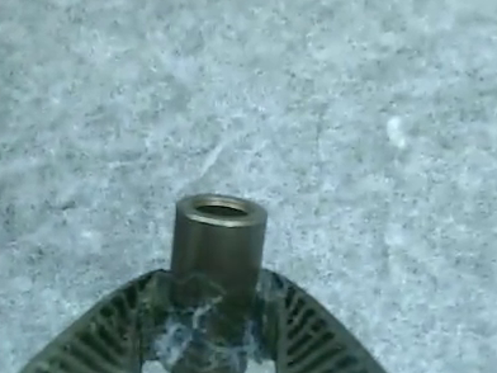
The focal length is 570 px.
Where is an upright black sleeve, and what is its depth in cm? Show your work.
Location: (217, 241)
Edges: (158, 285), (261, 295)
Apparent size = sqrt((261 - 158)**2 + (295 - 285)**2) = 103 px
True size ~ 2.1 cm
Depth = focal length * true size / apparent size = 570 * 2.1 / 103 = 11.6 cm
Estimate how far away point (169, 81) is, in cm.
17.7
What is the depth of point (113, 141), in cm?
17.6
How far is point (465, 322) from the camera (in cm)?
15.5
